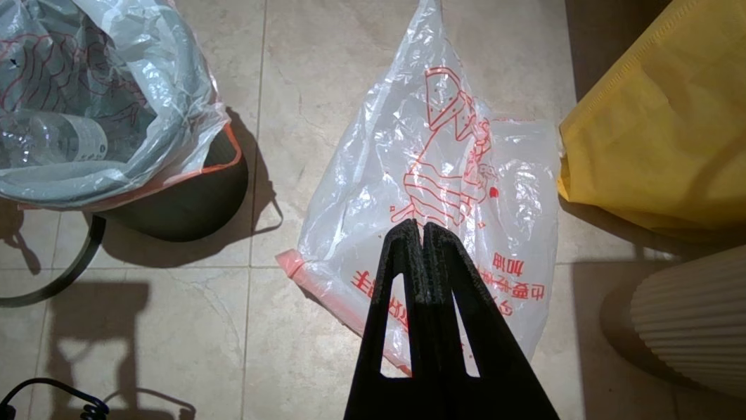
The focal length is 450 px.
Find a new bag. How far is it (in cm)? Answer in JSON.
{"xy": [427, 162], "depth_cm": 63.0}
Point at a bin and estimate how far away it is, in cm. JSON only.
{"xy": [181, 204], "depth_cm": 55.5}
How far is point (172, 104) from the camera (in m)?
0.465
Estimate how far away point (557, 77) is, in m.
0.726
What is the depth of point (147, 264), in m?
0.682
